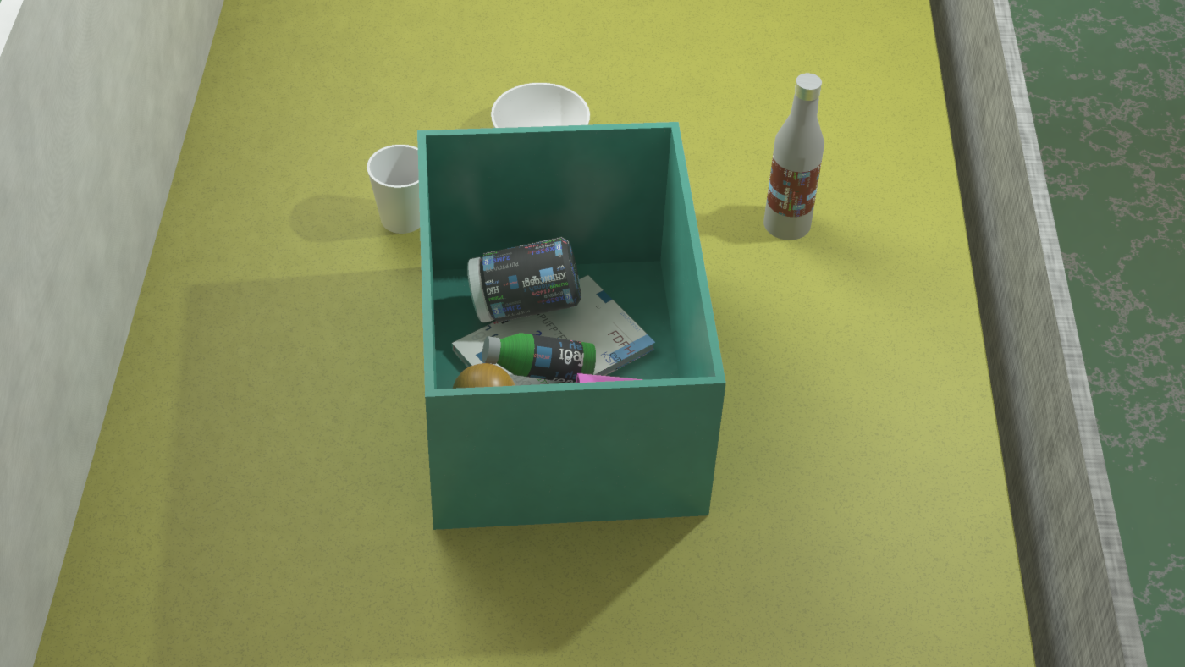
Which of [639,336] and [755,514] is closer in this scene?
[755,514]

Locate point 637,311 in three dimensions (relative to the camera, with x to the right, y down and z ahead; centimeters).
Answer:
(5.5, -2.7, 213.4)

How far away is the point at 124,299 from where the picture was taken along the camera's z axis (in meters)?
2.062

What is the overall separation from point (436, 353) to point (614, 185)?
289 mm

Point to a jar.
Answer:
[524, 280]

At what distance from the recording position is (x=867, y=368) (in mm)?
2086

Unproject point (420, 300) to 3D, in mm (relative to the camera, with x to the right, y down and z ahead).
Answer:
(-208, -40, 2139)

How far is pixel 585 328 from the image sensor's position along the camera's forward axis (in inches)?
82.41

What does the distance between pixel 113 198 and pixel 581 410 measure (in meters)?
0.616

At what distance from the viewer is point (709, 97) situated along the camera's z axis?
7.919ft

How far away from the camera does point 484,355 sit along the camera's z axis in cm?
198.7

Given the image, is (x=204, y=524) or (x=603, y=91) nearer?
(x=204, y=524)

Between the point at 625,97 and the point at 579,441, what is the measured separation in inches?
28.86

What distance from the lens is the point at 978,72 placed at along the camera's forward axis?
239.0 centimetres

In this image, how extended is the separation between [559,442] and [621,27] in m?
0.888

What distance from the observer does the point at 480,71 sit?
2437mm

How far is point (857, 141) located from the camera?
7.746 feet

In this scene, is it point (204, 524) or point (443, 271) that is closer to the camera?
point (204, 524)
